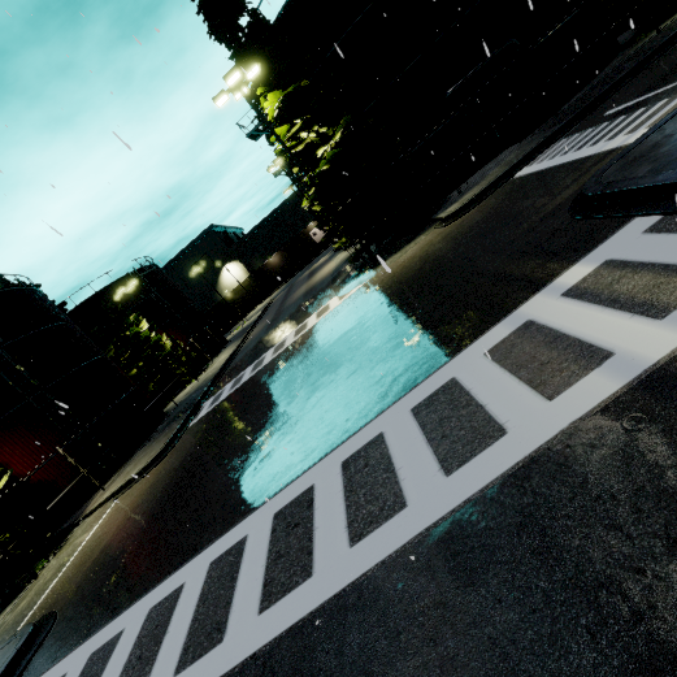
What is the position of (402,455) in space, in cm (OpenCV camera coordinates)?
(86, 158, 564)

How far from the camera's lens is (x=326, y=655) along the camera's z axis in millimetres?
3866

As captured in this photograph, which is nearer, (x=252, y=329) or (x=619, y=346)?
(x=619, y=346)

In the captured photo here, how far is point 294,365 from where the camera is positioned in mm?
14814

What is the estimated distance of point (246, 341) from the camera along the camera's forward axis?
118ft

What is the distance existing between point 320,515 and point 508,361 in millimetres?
3363

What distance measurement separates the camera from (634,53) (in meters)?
17.8

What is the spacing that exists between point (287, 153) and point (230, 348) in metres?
25.5

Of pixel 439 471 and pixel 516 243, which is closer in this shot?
pixel 439 471

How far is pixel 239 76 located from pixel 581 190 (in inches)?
579

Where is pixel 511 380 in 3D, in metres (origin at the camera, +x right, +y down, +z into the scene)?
(2.20, 0.53, 5.32)

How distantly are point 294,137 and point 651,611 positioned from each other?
21.9m

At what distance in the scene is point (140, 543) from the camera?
10379 mm

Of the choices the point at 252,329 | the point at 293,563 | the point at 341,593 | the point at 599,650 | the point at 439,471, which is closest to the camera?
the point at 599,650

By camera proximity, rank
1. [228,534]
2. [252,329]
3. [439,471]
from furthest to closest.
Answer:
[252,329], [228,534], [439,471]

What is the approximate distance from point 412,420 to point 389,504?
1509mm

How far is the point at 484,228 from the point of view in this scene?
40.1 feet

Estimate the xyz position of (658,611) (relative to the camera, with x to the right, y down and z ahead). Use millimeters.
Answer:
(1896, 1617, 2489)

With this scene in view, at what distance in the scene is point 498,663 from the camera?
9.35 feet

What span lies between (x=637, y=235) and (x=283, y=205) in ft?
230

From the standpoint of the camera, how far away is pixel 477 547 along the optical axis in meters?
3.69

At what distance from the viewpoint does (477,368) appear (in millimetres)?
6115

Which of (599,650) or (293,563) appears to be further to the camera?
(293,563)
